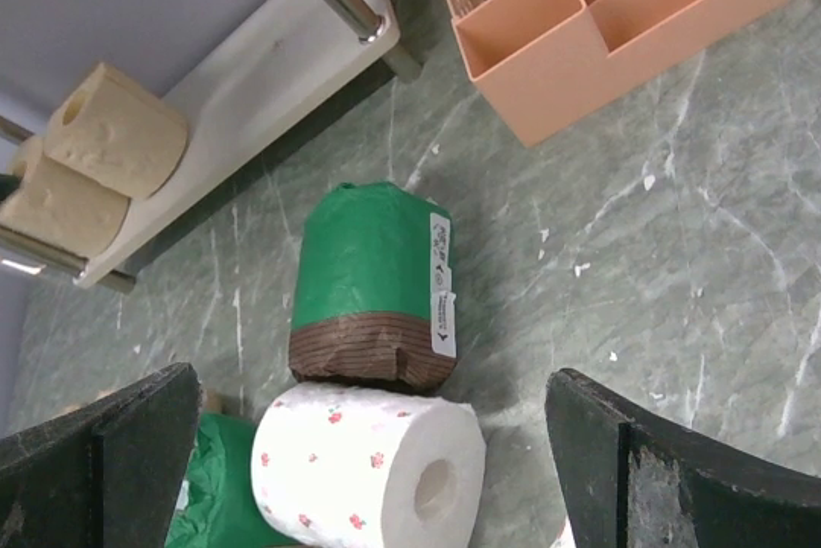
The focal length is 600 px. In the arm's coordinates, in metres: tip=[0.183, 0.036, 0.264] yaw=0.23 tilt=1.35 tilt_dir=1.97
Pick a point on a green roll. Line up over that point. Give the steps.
Green roll: pixel (216, 535)
Going straight down, the gripper lands at: (659, 483)
Offset right in the image ≈ -0.246 m
Offset up in the image ≈ -0.027 m
Image right, in the arm's axes = (cos(yaw), sin(yaw)) = (cos(0.23), sin(0.23)) = (0.974, 0.228)
Image up, in the arm's axes = (-sin(yaw), cos(yaw)) = (-0.228, 0.974)
Move = offset right × image right + offset up × image up = -0.246 × (0.974, 0.228) + (-0.027) × (-0.228, 0.974) = (-0.233, -0.082) m
Target = tip + move = (0.183, 0.036) + (-0.233, -0.082) = (-0.050, -0.046) m
Distance to move = √((-0.233)² + (-0.082)²) = 0.247 m
Lined up to begin with (within 0.02 m)? 0.247 ≥ 0.02, so no
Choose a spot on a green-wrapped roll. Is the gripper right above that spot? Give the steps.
Green-wrapped roll: pixel (374, 296)
Going straight down, the gripper lands at: (659, 483)
Offset right in the image ≈ -0.131 m
Offset up in the image ≈ 0.115 m
Image right, in the arm's axes = (cos(yaw), sin(yaw)) = (cos(0.23), sin(0.23)) = (0.974, 0.228)
Image up, in the arm's axes = (-sin(yaw), cos(yaw)) = (-0.228, 0.974)
Move = offset right × image right + offset up × image up = -0.131 × (0.974, 0.228) + 0.115 × (-0.228, 0.974) = (-0.154, 0.082) m
Target = tip + move = (0.183, 0.036) + (-0.154, 0.082) = (0.029, 0.118) m
Distance to move = √((-0.154)² + 0.082²) = 0.174 m
Lined up (within 0.02 m)? 0.174 ≥ 0.02, so no
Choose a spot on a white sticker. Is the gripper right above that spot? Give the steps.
White sticker: pixel (441, 303)
Going straight down, the gripper lands at: (659, 483)
Offset right in the image ≈ -0.108 m
Offset up in the image ≈ 0.119 m
Image right, in the arm's axes = (cos(yaw), sin(yaw)) = (cos(0.23), sin(0.23)) = (0.974, 0.228)
Image up, in the arm's axes = (-sin(yaw), cos(yaw)) = (-0.228, 0.974)
Move = offset right × image right + offset up × image up = -0.108 × (0.974, 0.228) + 0.119 × (-0.228, 0.974) = (-0.132, 0.091) m
Target = tip + move = (0.183, 0.036) + (-0.132, 0.091) = (0.051, 0.127) m
Distance to move = √((-0.132)² + 0.091²) = 0.160 m
Lined up (within 0.02 m)? 0.160 ≥ 0.02, so no
